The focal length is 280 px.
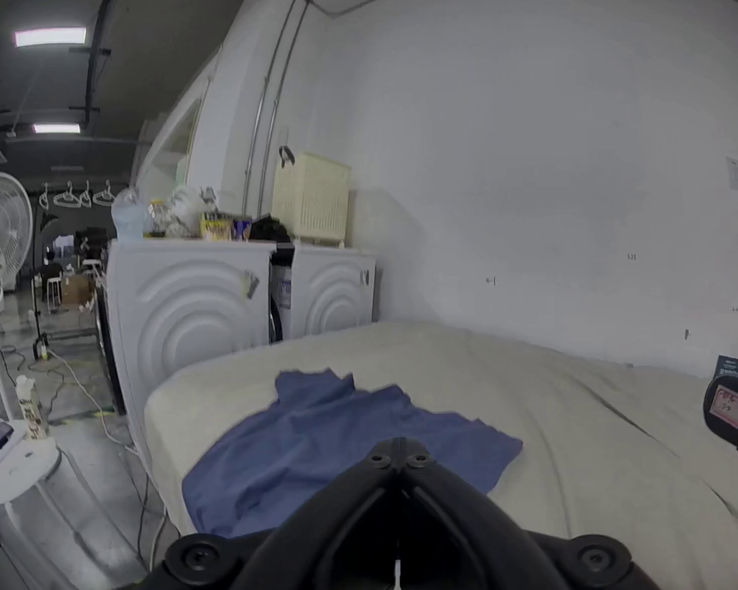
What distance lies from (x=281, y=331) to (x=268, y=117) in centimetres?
158.3

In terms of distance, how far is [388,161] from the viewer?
62.66 inches

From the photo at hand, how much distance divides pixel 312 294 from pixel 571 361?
1037mm

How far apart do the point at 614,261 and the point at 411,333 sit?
0.946m

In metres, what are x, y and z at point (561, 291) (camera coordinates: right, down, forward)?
(0.836, -0.026, 1.063)

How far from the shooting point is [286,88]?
69.19 inches

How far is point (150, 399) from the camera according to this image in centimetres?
50.8

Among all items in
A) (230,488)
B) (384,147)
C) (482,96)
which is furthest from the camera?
(384,147)

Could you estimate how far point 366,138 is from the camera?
66.29 inches

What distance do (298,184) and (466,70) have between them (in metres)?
1.150

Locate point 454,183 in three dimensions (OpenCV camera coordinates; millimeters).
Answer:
(427, -582, 1356)

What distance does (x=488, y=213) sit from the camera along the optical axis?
1.262 metres

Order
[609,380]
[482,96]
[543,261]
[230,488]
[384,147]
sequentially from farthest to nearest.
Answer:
[384,147], [482,96], [543,261], [609,380], [230,488]

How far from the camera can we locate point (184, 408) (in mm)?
476

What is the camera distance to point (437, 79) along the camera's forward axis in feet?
4.451

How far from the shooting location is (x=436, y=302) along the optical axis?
1.445m

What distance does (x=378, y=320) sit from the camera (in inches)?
66.18

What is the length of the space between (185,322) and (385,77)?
72.69 inches

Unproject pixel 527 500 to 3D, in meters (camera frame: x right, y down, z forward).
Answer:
(0.208, 0.276, 0.276)

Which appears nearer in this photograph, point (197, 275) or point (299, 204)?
point (197, 275)

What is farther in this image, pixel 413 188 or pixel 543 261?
pixel 413 188

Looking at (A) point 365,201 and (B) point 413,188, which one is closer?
(B) point 413,188

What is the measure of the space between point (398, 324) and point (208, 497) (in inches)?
42.65
